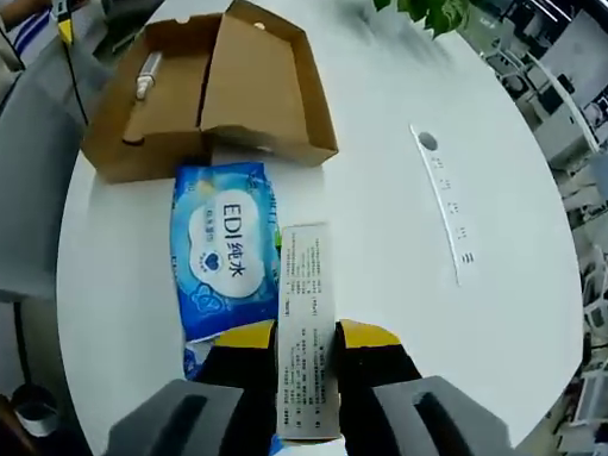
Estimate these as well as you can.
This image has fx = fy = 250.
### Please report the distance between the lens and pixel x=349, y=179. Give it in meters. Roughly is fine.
Somewhere near 0.33m.

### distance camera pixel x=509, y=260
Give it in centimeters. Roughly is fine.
Approximately 34cm.

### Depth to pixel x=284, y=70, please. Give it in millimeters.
That's 348mm.

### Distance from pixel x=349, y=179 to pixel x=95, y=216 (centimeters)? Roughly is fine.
They're about 35cm apart.

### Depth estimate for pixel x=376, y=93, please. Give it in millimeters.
About 405mm from the camera.

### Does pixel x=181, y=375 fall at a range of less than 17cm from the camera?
no

